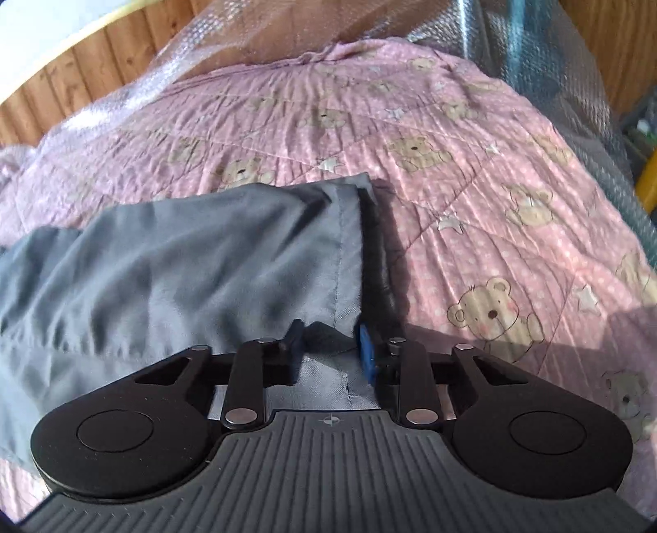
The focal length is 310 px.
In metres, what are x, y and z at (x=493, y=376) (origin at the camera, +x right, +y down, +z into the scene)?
(0.045, 0.033, 0.075)

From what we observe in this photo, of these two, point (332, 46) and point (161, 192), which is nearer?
point (161, 192)

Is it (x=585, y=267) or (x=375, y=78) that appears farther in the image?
(x=375, y=78)

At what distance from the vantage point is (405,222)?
217mm

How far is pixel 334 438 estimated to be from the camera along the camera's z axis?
52mm

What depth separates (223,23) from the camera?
1.225 feet

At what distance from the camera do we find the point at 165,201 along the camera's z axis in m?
0.197

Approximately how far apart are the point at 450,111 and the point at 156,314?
36.1cm

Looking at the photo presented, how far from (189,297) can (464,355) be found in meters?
0.140

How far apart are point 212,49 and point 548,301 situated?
571 mm

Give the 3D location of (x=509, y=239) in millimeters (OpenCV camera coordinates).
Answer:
(129, -17, 202)

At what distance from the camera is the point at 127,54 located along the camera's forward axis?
386 mm

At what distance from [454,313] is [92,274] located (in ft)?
0.810

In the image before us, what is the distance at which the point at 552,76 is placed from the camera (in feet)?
1.354

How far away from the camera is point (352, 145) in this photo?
0.282 m

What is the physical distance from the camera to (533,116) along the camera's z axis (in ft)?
0.993

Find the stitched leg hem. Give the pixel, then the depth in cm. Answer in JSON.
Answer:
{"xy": [348, 255], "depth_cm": 16.5}

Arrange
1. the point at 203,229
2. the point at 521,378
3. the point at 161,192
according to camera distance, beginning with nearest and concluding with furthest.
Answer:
the point at 521,378 → the point at 203,229 → the point at 161,192
